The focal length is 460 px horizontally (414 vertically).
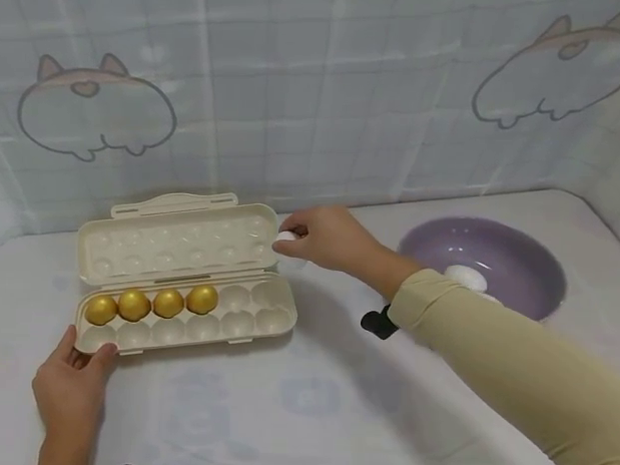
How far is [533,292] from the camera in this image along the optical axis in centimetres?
65.8

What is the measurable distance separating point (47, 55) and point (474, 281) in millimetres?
633

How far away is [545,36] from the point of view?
2.095 ft

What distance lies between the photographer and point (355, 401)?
22.66 inches

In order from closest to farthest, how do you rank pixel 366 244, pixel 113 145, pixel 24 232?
pixel 366 244 < pixel 113 145 < pixel 24 232

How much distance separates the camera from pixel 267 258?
70.0 cm

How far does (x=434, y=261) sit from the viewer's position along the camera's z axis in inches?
26.90

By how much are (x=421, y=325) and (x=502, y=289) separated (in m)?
0.258

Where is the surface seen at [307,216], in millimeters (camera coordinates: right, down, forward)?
(-5, -21, 579)

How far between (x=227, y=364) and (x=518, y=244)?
0.422m

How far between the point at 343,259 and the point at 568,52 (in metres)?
0.417

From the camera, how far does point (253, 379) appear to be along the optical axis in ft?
1.920

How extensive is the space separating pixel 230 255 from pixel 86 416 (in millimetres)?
323

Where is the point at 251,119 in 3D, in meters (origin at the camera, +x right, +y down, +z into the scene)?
(-0.082, -0.172, 0.645)

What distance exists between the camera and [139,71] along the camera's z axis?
1.827 ft

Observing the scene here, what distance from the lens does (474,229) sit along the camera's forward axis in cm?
69.2

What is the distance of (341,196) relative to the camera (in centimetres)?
80.1

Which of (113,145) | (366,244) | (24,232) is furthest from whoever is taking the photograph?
(24,232)

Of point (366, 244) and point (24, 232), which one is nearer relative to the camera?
point (366, 244)

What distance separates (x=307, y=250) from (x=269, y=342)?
6.59 inches

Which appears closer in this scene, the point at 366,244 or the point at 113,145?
the point at 366,244

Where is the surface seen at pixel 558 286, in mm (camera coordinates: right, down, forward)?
(308, 77, 653)

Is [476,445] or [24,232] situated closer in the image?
[476,445]
